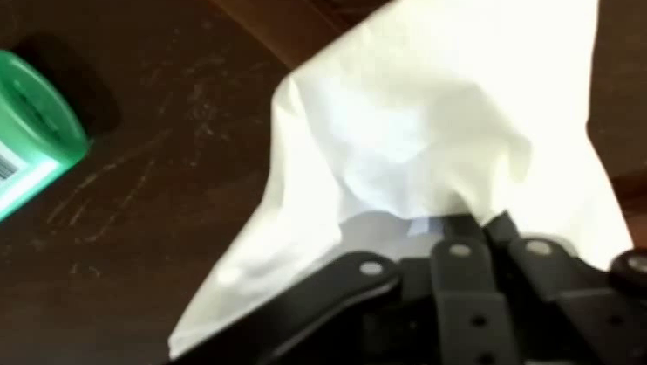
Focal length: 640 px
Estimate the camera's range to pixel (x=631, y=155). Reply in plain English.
Looking through the camera, pixel (x=631, y=155) is about 18.4 cm away.
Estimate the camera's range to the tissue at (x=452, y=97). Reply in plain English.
Looking through the camera, the tissue at (x=452, y=97) is about 13.4 cm away.
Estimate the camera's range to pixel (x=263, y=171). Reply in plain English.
Looking through the camera, pixel (x=263, y=171) is about 19.5 cm away.
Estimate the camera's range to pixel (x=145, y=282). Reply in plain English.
Looking through the camera, pixel (x=145, y=282) is about 21.6 cm away.
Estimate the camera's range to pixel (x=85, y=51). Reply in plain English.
Looking through the camera, pixel (x=85, y=51) is about 18.5 cm away.
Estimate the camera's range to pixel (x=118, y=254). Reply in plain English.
Looking through the camera, pixel (x=118, y=254) is about 21.3 cm away.
